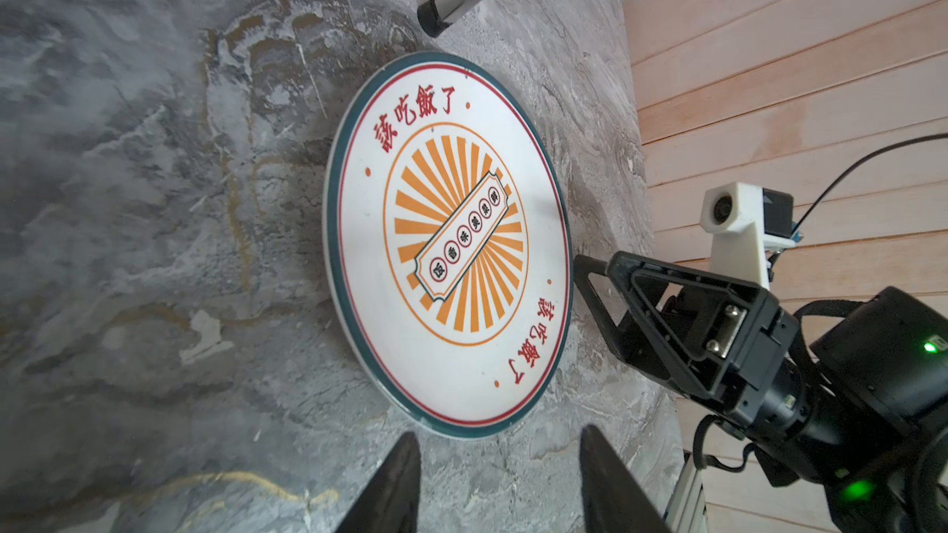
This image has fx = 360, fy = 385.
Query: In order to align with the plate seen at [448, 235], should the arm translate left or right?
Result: For the plate seen at [448, 235], it's left.
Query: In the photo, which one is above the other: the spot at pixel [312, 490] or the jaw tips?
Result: In the photo, the jaw tips are above the spot at pixel [312, 490].
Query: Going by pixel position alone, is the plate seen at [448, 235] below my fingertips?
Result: No.
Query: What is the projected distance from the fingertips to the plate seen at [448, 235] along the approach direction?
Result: Roughly 0.10 m.
